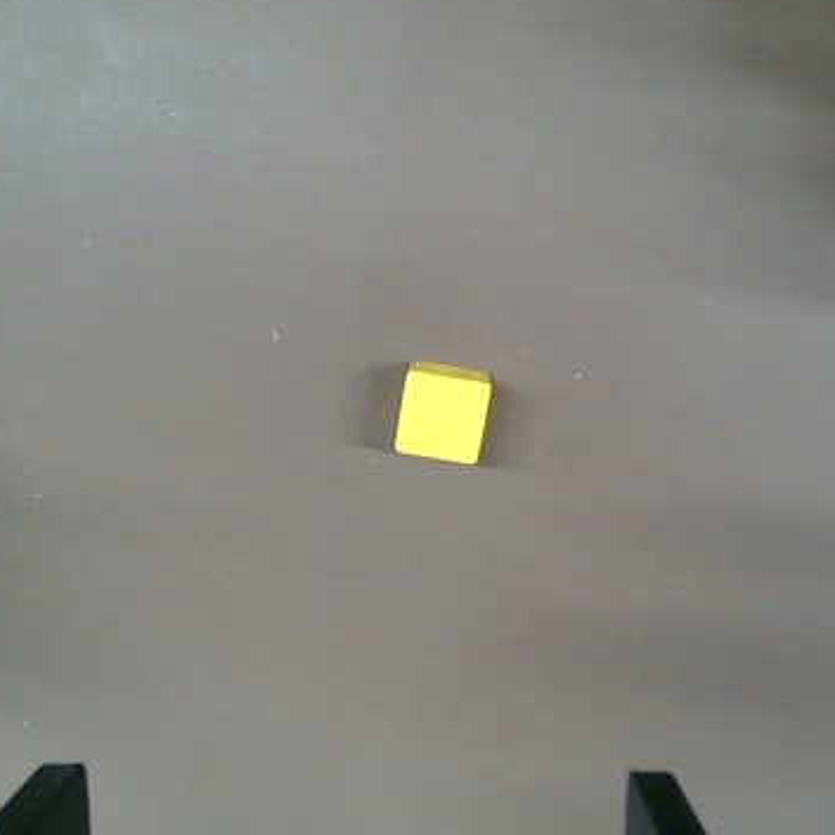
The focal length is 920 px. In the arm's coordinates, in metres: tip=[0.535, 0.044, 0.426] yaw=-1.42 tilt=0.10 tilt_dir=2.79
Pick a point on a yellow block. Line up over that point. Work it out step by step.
Yellow block: pixel (445, 403)
Where the gripper would land: (431, 431)
Offset right in the image ≈ 0.008 m
Offset up in the image ≈ 0.016 m
Image right, in the arm's axes = (cos(yaw), sin(yaw)) = (cos(-1.42), sin(-1.42)) = (0.150, -0.989)
Image up, in the arm's axes = (-sin(yaw), cos(yaw)) = (0.989, 0.150)
Move = offset right × image right + offset up × image up = 0.008 × (0.150, -0.989) + 0.016 × (0.989, 0.150) = (0.017, -0.006) m
New position = tip + move = (0.535, 0.044) + (0.017, -0.006) = (0.552, 0.038) m
Distance to move = √(0.017² + (-0.006)²) = 0.018 m
Lined up before moving (within 0.02 m)? 0.018 < 0.02, so yes
